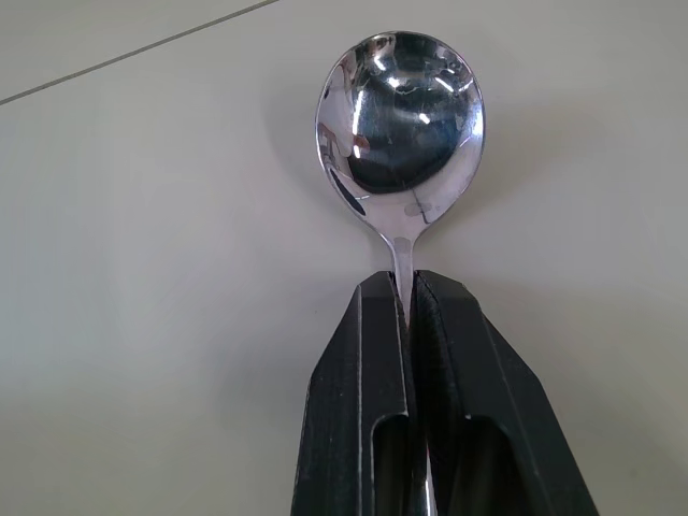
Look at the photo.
Prompt: How much distance separates the camera from the metal spoon at <401, 113>?
Response: 103 millimeters

Prompt: Please report the distance between the lens and the spot at <276, 296>.
Response: 106 millimeters

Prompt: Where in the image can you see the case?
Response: No case in view, so I can't say.

Prompt: Where along the depth axis is the spot at <119, 299>, counting from the camera?
Response: 112 millimeters

